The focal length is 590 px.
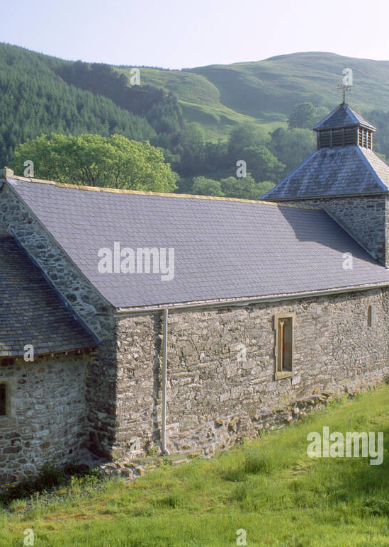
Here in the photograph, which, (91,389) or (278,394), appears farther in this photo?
(278,394)

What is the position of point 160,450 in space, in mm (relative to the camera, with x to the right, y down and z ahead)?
(-785, 4079, 13515)

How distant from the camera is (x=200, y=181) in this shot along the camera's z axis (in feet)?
255

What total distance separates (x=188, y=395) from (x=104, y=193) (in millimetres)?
6293

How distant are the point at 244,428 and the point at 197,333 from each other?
10.9ft

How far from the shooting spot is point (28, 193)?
1446cm

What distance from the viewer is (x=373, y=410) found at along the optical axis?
17779mm

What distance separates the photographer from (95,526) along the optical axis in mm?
9569

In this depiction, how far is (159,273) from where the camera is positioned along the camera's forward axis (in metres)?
15.0

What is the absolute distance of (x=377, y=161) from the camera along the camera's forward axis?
2911cm

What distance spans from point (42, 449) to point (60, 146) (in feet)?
124

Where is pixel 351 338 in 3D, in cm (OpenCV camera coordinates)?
(546, 229, 2139)

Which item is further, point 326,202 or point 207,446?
point 326,202

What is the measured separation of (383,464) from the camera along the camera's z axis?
1276cm

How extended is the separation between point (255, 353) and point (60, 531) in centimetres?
833

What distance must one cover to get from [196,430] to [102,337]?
11.7 ft

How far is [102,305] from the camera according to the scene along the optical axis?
508 inches

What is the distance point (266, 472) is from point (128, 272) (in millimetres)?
5518

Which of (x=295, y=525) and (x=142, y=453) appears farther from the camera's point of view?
(x=142, y=453)

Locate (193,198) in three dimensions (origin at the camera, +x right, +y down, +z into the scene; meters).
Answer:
(-0.07, -2.46, 19.88)

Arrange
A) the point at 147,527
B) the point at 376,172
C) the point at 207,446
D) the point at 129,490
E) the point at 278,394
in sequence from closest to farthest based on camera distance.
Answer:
the point at 147,527 < the point at 129,490 < the point at 207,446 < the point at 278,394 < the point at 376,172

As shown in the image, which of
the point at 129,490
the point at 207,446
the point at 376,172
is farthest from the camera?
the point at 376,172

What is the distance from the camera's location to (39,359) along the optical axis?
12.1m
